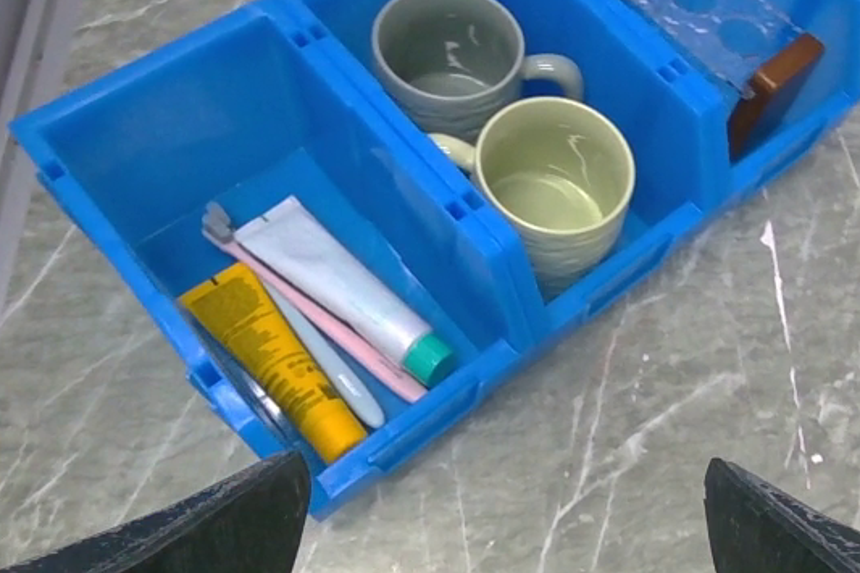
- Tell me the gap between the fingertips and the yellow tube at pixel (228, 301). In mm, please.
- 337 mm.
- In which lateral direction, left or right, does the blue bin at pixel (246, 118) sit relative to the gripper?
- Left.
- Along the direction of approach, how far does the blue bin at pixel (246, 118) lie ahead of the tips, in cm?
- 31.2 cm.
